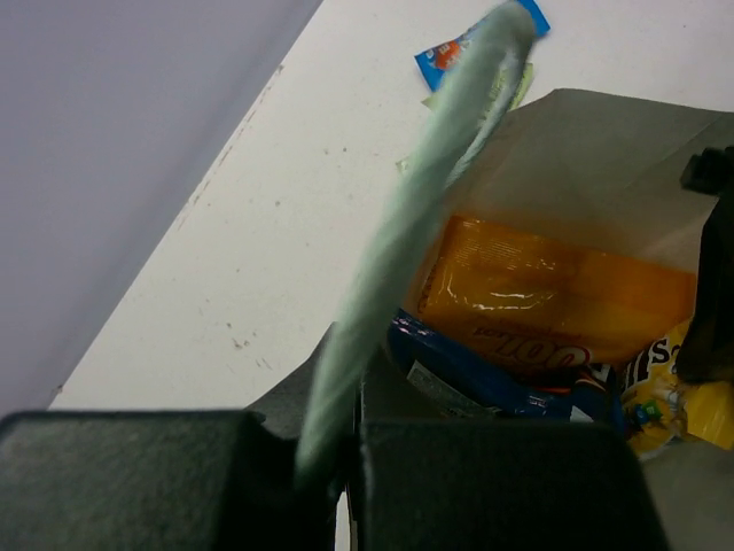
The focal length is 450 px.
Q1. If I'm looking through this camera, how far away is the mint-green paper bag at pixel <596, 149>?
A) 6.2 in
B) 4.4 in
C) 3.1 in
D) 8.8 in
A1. A)

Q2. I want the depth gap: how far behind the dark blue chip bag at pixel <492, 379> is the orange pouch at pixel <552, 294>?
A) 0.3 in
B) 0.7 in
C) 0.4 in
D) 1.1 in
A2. D)

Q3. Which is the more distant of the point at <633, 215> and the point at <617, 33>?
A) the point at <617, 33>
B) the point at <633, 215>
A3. A)

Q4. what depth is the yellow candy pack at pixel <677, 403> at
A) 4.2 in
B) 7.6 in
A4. B)

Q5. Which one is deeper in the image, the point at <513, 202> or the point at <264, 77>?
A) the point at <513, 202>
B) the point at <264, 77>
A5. B)

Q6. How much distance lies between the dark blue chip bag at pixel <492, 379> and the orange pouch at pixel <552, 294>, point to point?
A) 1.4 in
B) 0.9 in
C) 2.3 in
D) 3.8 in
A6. C)

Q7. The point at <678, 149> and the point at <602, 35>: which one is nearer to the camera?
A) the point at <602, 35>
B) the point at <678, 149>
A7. B)

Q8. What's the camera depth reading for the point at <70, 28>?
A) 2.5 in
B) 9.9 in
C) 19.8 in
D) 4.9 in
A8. C)

